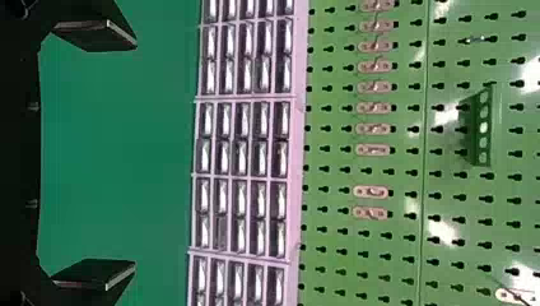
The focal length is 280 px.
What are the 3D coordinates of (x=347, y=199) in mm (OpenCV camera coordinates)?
(182, 106, 662)

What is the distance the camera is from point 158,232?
50.2 centimetres

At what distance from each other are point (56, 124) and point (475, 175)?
2.469 feet

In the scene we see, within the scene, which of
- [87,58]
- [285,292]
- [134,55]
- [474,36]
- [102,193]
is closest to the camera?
[87,58]

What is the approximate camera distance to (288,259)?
54.1 cm

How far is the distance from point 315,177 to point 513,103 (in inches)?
17.77

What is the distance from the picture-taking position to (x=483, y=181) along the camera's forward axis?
0.588 meters

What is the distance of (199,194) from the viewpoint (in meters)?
0.592

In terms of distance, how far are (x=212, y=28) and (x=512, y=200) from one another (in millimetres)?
747

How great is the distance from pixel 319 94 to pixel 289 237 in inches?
13.91

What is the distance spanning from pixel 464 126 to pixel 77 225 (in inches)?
29.11

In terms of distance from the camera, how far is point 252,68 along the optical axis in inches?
22.39

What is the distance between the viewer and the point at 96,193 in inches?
14.72

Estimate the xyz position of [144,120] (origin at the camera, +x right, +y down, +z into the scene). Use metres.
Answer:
(-0.212, -0.059, 0.459)

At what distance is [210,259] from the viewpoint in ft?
1.894

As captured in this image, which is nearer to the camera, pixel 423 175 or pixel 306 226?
pixel 423 175

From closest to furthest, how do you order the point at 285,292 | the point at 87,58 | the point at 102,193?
the point at 87,58 < the point at 102,193 < the point at 285,292

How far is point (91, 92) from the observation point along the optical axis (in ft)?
1.188

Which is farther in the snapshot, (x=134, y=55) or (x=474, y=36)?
(x=474, y=36)

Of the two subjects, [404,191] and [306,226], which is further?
[306,226]

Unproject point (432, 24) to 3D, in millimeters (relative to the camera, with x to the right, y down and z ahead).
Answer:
(369, -299, 623)

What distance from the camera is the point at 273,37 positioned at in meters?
0.563

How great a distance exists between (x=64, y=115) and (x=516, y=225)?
83.7 centimetres
